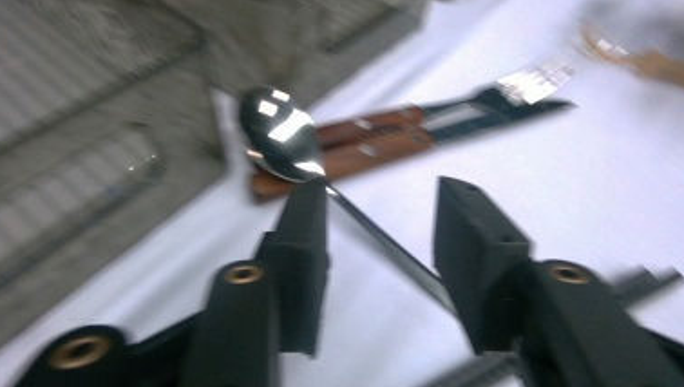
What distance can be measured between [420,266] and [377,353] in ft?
0.141

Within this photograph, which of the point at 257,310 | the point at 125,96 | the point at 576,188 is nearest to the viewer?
the point at 257,310

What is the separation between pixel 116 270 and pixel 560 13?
1.170 feet

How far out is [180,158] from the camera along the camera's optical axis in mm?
161

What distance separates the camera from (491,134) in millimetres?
229

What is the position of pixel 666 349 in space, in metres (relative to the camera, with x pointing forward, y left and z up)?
(0.060, -0.050, -0.024)

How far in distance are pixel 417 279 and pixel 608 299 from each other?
115 millimetres

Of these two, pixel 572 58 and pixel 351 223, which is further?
pixel 572 58

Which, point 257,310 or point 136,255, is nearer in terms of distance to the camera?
point 257,310

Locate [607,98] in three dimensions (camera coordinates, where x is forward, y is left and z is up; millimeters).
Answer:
(257, -178, 64)

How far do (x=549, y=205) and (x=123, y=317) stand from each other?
20.5 cm

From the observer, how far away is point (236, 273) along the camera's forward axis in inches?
2.79

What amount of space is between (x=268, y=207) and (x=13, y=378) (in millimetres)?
111

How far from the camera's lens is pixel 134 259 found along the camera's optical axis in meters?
0.169

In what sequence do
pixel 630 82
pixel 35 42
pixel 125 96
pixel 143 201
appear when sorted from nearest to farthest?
pixel 125 96 → pixel 143 201 → pixel 35 42 → pixel 630 82

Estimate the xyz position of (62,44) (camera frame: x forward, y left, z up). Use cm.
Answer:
(23.7, 17.0, 9.1)

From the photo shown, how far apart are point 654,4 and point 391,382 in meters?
0.390

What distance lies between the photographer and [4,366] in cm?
14.3

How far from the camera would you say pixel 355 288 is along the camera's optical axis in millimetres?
171

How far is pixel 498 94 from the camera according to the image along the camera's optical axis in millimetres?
244

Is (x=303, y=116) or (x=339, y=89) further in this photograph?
(x=339, y=89)

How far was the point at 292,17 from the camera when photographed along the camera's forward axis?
0.544 feet

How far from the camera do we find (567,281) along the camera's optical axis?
0.218 ft
